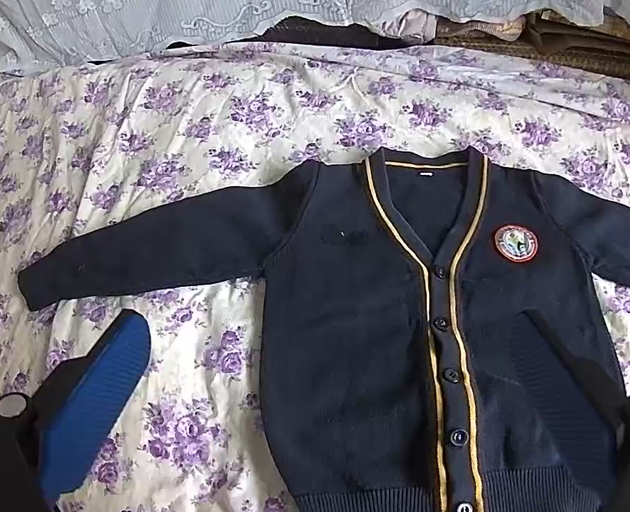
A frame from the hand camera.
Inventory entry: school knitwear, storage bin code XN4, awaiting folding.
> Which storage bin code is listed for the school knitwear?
The storage bin code listed is XN4.
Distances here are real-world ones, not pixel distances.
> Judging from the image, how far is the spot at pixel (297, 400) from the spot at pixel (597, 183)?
Approximately 46.2 cm
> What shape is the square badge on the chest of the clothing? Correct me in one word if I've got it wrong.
Round
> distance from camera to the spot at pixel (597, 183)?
Approximately 48.8 cm
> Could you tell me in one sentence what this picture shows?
A dark navy button-up cardigan with yellow trim and a chest badge lies spread out on a floral sheet, with two blue-padded gripper jaws reaching in from the bottom.
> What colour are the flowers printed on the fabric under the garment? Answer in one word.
Purple
